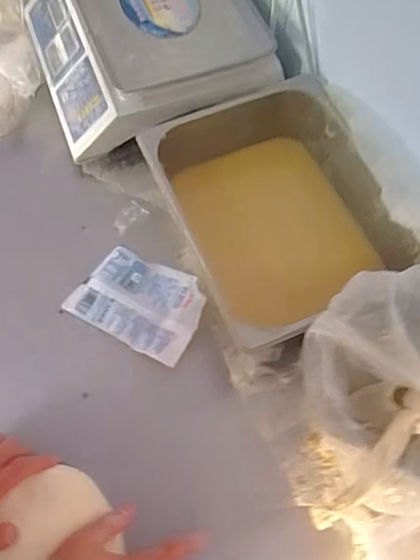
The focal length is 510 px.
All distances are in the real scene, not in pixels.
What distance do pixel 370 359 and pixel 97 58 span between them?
21.38 inches

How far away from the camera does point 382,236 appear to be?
691 millimetres

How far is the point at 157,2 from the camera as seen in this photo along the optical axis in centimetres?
74.6

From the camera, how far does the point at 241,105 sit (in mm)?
697

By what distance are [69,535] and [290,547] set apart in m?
0.236

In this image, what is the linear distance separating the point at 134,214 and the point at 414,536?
51.2 cm

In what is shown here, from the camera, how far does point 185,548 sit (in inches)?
20.78

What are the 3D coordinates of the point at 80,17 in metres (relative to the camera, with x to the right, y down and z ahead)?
(-0.193, -0.391, 0.755)

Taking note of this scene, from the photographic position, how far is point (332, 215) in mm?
792

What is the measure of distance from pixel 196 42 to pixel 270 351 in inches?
17.25

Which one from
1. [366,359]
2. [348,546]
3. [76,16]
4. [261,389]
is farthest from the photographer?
[76,16]

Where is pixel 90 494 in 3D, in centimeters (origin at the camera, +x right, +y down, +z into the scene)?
(-12.6, 22.4, 53.2)

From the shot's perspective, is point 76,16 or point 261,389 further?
point 76,16

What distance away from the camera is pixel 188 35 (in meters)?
0.721

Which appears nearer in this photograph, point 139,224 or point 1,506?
point 1,506

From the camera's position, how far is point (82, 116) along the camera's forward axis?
735 millimetres

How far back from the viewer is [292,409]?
0.615 metres

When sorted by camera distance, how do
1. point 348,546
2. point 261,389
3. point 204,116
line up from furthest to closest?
1. point 204,116
2. point 261,389
3. point 348,546

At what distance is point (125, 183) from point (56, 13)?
317 millimetres

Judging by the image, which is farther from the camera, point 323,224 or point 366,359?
point 323,224

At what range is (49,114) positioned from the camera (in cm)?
78.8

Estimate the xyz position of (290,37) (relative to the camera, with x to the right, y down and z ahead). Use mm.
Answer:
(118, -358, 758)

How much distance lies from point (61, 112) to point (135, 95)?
0.152 m
